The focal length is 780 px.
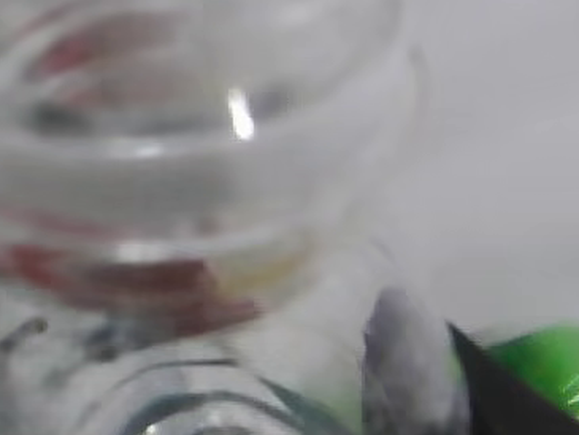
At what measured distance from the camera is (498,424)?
0.281 feet

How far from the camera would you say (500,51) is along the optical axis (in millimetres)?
374

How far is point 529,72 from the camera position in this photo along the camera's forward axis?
0.377 m

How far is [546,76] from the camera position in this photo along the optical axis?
1.240 feet

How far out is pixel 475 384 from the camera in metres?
0.094

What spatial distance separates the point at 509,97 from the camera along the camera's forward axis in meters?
0.374
